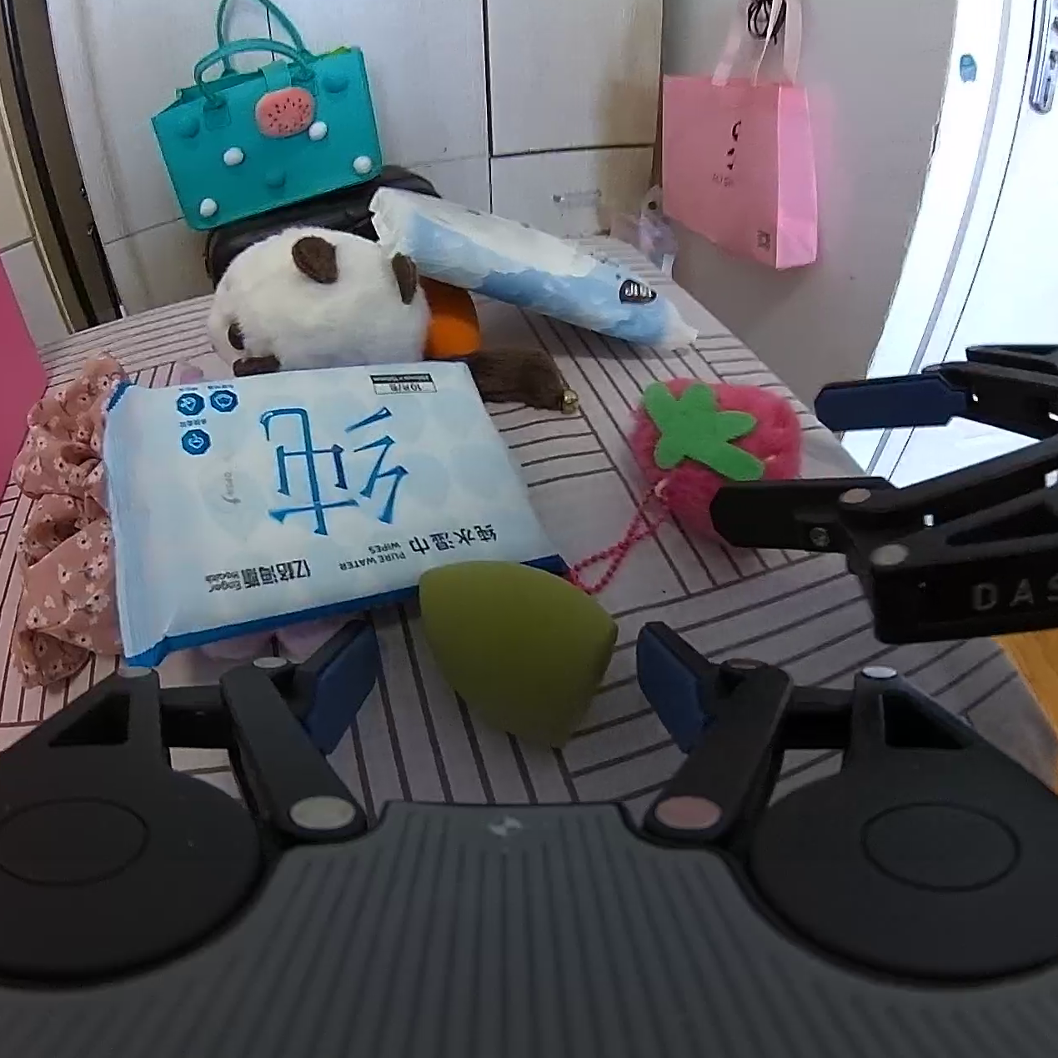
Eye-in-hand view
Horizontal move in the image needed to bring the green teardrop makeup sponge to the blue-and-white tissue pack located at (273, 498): left.
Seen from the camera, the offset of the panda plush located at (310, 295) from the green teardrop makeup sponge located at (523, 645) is 6.8 cm left, 9.9 cm up and 5.2 cm forward.
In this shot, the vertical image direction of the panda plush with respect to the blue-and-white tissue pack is up.
